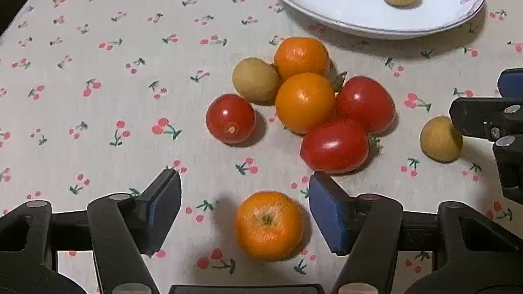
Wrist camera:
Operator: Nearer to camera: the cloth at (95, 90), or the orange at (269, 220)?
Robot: The orange is closest.
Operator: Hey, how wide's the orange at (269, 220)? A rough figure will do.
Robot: The orange at (269, 220): about 3 cm.
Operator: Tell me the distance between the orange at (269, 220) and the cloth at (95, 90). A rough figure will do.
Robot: It comes to 16 cm.
